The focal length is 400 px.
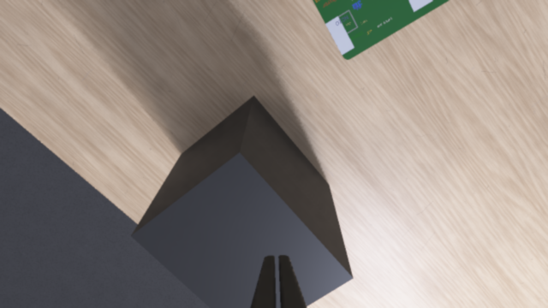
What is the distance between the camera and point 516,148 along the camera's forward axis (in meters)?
0.263

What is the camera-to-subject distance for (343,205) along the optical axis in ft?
0.922

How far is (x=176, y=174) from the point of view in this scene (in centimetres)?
22.0

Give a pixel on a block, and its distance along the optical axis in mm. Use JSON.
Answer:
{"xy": [245, 214], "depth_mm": 173}

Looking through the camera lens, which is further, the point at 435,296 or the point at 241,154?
the point at 435,296

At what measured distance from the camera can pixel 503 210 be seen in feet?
0.922

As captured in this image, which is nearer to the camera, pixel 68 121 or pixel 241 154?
pixel 241 154

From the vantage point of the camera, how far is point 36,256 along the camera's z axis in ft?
4.260

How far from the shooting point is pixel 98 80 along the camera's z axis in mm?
250

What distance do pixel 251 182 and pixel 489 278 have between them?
23.6 cm

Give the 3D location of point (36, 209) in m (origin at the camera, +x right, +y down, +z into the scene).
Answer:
(-0.735, 0.171, 1.232)

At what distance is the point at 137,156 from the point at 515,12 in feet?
0.823

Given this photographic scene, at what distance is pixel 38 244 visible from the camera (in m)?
1.281

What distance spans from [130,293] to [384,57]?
1347mm

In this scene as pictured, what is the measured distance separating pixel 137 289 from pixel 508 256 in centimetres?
128.4

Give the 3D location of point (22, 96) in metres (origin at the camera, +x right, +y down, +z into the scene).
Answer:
(-0.161, -0.037, 0.254)

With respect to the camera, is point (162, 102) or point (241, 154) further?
point (162, 102)

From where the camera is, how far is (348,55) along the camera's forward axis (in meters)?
0.241
